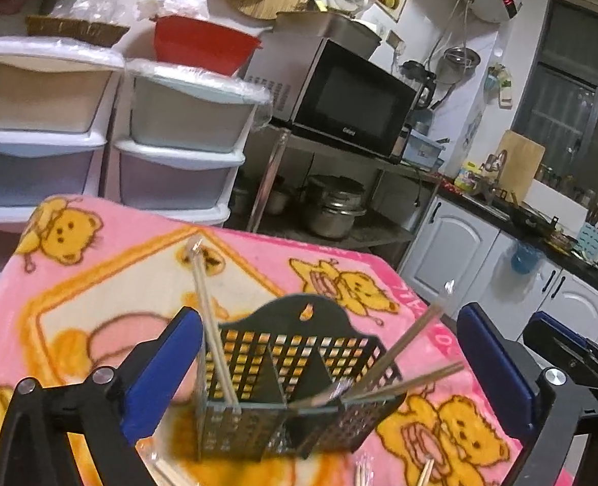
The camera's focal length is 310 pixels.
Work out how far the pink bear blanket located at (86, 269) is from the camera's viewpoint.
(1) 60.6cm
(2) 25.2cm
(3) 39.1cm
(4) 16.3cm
3
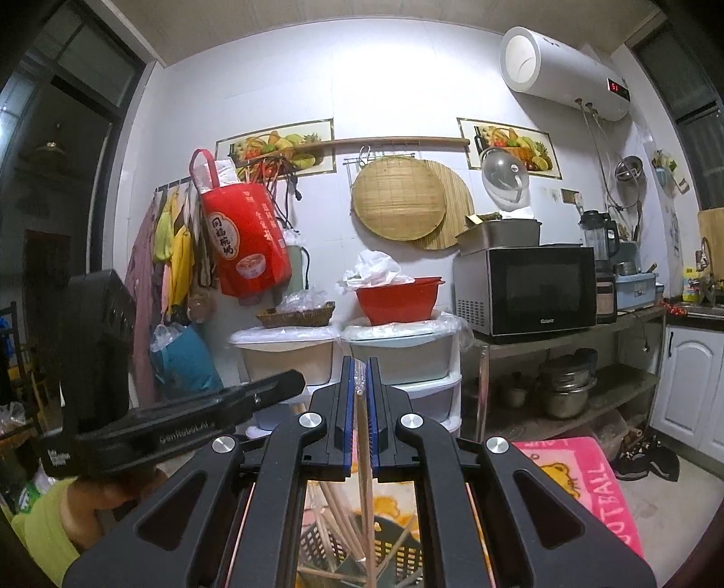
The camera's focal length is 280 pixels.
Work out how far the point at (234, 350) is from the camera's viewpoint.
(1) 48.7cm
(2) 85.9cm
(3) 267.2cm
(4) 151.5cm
2
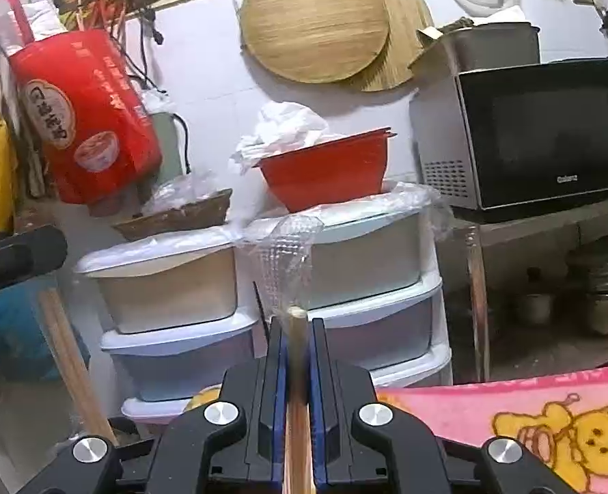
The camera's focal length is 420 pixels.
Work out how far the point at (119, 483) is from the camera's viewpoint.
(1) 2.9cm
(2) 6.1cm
2
